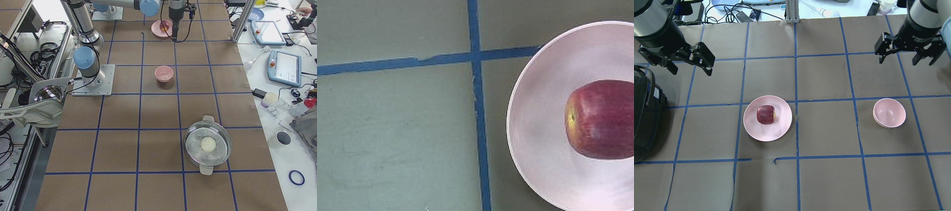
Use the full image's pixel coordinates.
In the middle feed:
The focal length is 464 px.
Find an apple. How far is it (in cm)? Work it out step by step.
Position in the image: (608, 120)
Opposite edges: (607, 80), (607, 159)
Apparent span = 159 - 80 = 79 px
Physical span: about 7.2 cm
Depth = focal length * physical span / apparent span = 464 * 7.2 / 79 = 42.3 cm
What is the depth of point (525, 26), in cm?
46.8
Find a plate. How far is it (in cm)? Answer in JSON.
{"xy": [544, 166], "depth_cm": 48.9}
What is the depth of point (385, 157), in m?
0.50
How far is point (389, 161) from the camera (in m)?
0.50
